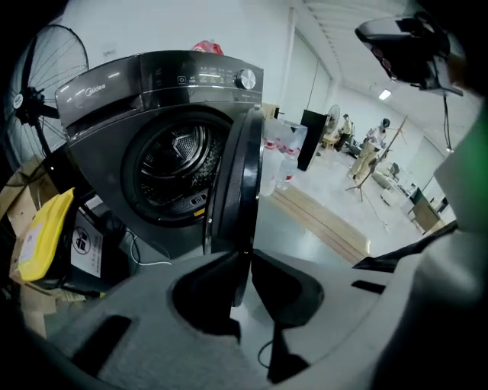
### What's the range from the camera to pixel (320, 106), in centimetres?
about 288.4 centimetres

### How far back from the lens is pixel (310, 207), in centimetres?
about 120.4 centimetres

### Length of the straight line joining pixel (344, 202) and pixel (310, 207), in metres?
about 0.886 metres

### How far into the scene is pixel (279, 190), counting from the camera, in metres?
about 1.325 metres

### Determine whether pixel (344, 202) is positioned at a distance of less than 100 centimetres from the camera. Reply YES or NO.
NO

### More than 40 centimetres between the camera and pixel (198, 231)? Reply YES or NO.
YES

